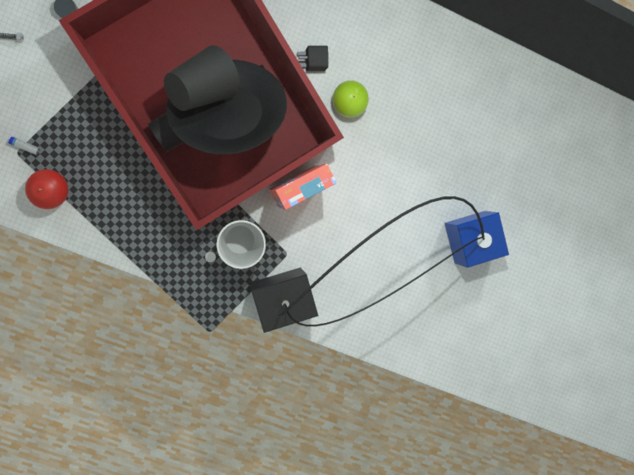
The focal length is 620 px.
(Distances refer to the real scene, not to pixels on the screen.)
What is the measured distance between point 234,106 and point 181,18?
211mm

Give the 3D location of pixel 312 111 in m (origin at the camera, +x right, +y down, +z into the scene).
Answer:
(-0.008, -0.231, 1.127)

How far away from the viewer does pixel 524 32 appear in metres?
1.171

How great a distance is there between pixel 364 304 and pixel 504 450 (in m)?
1.436

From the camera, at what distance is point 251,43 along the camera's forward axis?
1148mm

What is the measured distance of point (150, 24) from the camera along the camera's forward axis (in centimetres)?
111.9

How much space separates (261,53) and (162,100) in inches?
8.00

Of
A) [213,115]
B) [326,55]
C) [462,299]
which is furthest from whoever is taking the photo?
[462,299]

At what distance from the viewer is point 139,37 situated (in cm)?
111.8

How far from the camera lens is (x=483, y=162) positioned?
1240 millimetres

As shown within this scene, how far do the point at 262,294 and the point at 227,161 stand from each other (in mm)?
263

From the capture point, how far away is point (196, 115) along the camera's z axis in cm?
105.9

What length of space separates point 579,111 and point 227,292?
80.0cm

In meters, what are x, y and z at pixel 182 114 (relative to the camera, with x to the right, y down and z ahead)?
(-0.229, -0.210, 1.050)

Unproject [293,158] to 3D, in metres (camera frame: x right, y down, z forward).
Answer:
(-0.045, -0.151, 1.178)

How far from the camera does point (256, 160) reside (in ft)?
3.831

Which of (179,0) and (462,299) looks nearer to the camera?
(179,0)

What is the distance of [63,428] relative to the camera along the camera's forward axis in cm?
208.7

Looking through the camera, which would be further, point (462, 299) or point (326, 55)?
point (462, 299)

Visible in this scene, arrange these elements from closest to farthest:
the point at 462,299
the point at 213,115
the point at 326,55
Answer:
the point at 213,115 < the point at 326,55 < the point at 462,299

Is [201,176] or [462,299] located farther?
[462,299]

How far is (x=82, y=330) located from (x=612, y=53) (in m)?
1.753

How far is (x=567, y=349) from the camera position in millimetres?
1301
